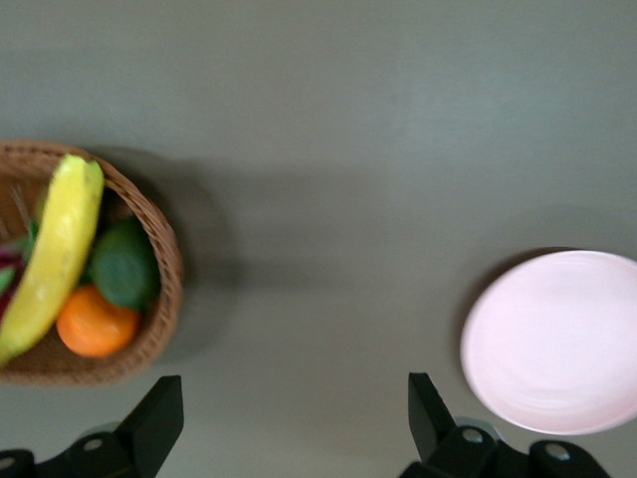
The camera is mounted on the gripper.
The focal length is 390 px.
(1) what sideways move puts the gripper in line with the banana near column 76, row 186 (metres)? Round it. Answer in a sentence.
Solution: The lateral move that lines the hand up with the banana near column 76, row 186 is 0.19m to the left.
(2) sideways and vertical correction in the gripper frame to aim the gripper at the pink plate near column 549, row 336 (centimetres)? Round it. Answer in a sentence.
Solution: To line the gripper up with the pink plate near column 549, row 336 in its own frame, it should move 25cm to the right and 6cm down.
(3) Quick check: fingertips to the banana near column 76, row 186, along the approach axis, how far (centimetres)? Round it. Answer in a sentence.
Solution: The gripper's remaining advance to be level with the banana near column 76, row 186 is 16cm.
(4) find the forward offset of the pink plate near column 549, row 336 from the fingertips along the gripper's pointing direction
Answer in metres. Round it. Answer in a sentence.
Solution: Along where the gripper points, the separation between its tips and the pink plate near column 549, row 336 is 0.22m.
